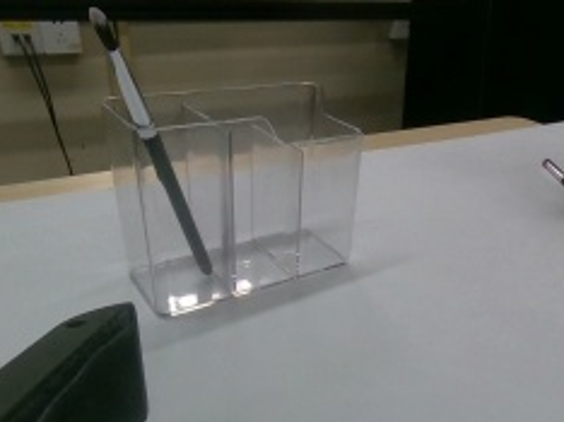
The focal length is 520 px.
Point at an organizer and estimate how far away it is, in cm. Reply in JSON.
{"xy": [263, 155], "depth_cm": 26.1}
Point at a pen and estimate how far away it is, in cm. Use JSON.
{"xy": [148, 131], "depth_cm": 22.4}
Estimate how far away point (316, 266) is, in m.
0.324
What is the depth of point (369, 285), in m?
0.322
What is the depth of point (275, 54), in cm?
159.8
